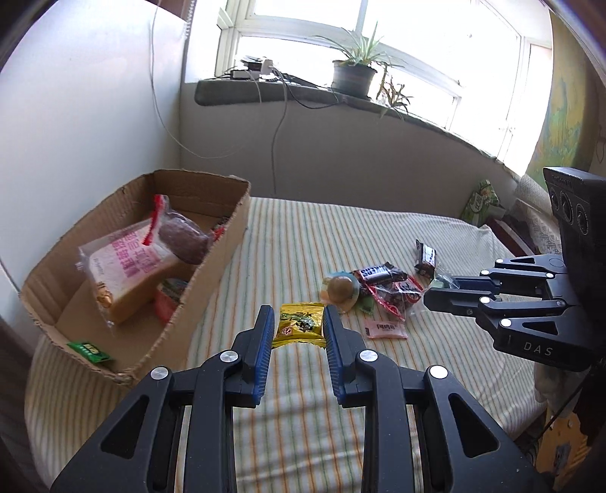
(1) Which is closer to the camera if you compare the yellow snack packet at (300,323) and the bread bag at (131,266)?
Solution: the yellow snack packet
(2) Does the green packet at (481,201) or the striped cloth at (303,235) sit farther from the camera?
Solution: the green packet
(3) From this vantage point, how far off is the pink packet at (385,329)?
Solution: 210 mm
(4) Say whether the potted plant at (354,72) is located less than 1200 mm from the camera that shot this. Return a boolean.
Solution: true
